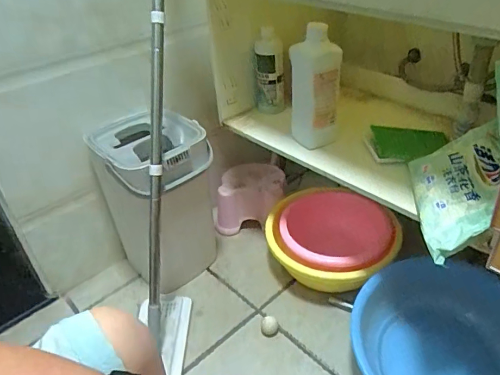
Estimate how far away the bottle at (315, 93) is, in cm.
83.2
